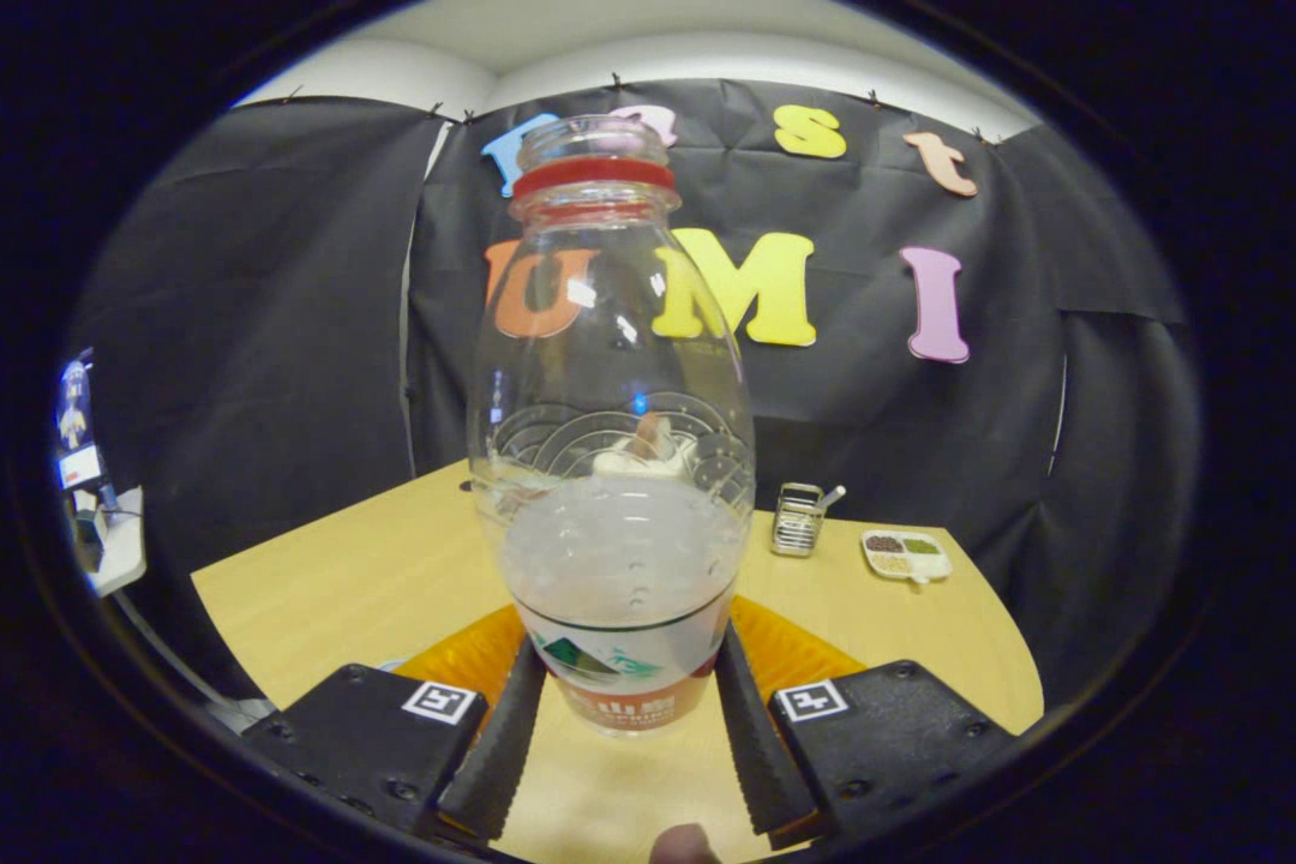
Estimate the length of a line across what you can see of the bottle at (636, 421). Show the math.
Physical size ≈ 6.0 cm
Opposite edges: (468, 442), (748, 408)
Apparent size = √((748 - 468)² + (442 - 408)²) = 282 px
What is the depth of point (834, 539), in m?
0.580
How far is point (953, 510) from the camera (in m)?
0.661
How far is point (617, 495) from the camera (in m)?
0.073
